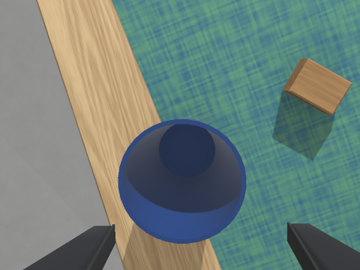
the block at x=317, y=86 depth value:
32.0 centimeters
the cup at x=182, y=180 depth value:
35.3 centimeters
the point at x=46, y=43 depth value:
106.6 centimeters
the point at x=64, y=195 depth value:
113.1 centimeters
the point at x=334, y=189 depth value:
36.2 centimeters
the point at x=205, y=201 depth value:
30.3 centimeters
